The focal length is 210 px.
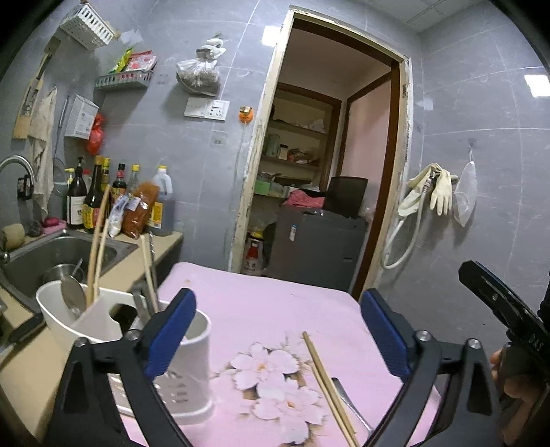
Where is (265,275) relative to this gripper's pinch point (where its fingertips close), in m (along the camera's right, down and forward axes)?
(-0.092, 0.357, 1.755)

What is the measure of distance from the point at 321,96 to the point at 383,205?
1575 millimetres

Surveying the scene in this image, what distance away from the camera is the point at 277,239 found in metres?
1.656

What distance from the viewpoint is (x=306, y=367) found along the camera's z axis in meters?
0.270

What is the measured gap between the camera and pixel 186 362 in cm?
13.0

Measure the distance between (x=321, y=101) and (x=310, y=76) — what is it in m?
0.310

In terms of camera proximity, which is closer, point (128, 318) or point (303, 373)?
point (303, 373)

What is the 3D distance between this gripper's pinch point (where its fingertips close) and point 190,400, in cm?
14.9

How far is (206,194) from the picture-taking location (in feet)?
2.563

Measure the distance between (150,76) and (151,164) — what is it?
0.407 m

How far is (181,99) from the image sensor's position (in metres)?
0.665

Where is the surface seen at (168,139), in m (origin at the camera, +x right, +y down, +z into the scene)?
(-0.426, -0.364, 0.698)

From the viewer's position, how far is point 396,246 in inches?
37.99

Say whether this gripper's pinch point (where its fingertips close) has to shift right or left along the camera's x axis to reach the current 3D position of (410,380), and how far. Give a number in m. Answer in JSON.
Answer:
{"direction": "right", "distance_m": 0.043}

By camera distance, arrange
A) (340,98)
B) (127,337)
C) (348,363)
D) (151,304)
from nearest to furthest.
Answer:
(127,337), (151,304), (348,363), (340,98)

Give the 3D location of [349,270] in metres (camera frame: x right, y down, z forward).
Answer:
(0.521, 0.274, 1.423)

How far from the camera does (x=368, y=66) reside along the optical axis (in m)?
1.363

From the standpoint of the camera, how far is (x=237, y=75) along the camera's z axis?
2.237 feet

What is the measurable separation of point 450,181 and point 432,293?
0.495 metres

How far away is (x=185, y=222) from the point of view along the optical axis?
31.07 inches

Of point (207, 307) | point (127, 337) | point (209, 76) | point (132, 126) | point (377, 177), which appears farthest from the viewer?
point (377, 177)

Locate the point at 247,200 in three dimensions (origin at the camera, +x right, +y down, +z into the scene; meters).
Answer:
(-0.113, -0.124, 0.829)

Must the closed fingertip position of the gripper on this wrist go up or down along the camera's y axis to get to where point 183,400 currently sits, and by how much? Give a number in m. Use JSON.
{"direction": "down", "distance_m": 0.121}

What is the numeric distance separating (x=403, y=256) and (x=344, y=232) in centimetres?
49.4

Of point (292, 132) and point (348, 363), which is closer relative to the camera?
point (348, 363)

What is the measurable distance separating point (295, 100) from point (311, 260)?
1707 millimetres

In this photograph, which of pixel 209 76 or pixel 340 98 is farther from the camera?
pixel 340 98
